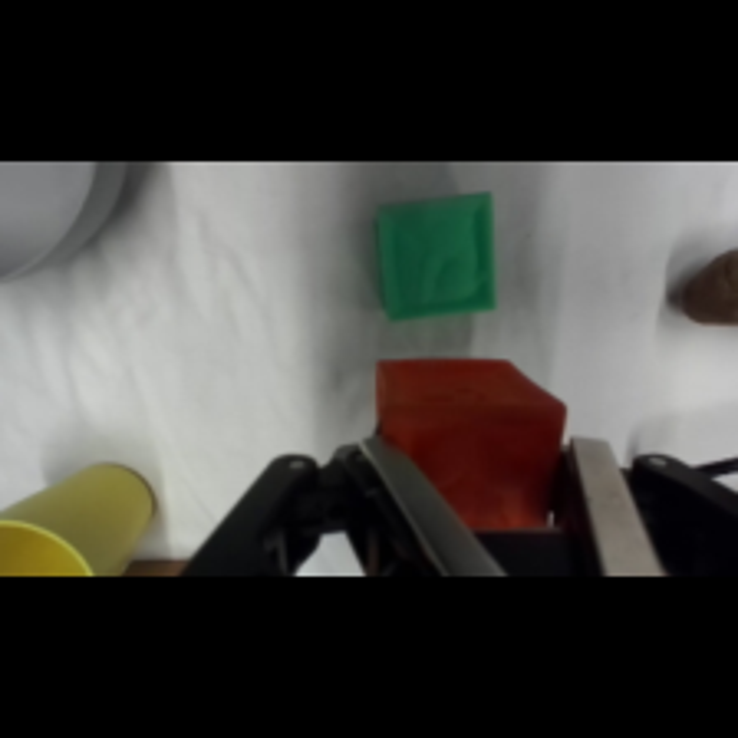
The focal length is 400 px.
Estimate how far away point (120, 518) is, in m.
0.237
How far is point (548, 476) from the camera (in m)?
0.117
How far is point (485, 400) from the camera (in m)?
0.119
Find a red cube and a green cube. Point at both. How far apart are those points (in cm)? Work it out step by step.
Red cube: at (469, 436), depth ≈ 11.4 cm
Green cube: at (436, 255), depth ≈ 19.0 cm
Difference in the image plane ≈ 7.5 cm
Depth difference = 19.0 - 11.4 = 7.6 cm
Straight-line distance = √(difference in the image plane² + depth difference²) = √(7.5² + 7.6²) = 10.7 cm
